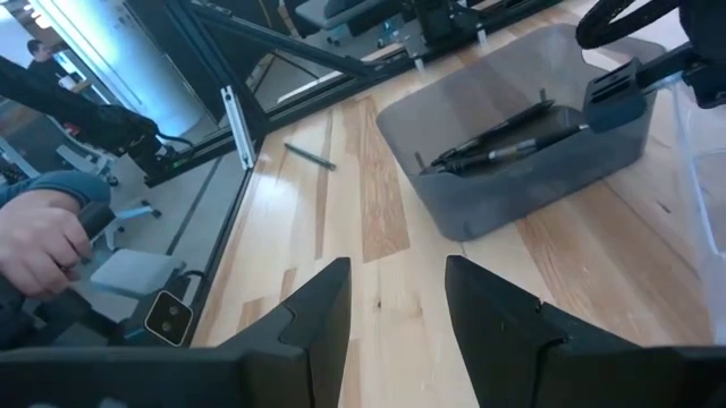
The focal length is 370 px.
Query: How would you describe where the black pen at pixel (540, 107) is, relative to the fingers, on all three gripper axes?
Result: Right by 17.4 cm, up by 1.7 cm, forward by 30.1 cm
